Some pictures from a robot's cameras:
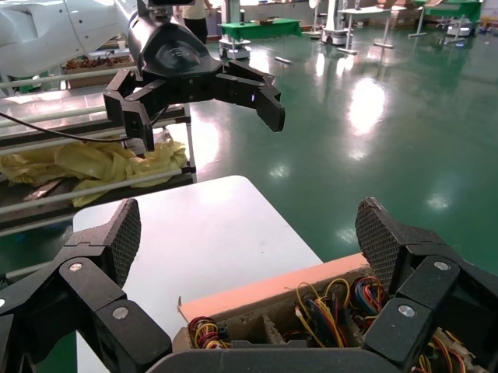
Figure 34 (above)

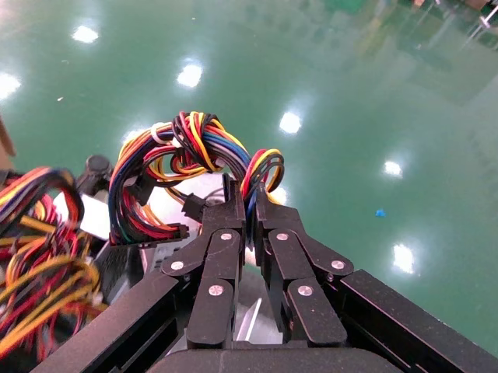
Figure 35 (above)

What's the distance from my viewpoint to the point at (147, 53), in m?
2.13
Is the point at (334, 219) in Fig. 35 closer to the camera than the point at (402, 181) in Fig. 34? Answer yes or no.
Yes
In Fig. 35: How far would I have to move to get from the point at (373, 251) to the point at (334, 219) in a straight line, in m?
0.26
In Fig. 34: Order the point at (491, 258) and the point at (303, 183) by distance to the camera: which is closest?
point at (491, 258)
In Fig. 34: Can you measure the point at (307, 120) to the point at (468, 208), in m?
1.64
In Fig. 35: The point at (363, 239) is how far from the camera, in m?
1.80
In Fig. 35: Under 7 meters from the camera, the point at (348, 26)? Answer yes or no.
Yes
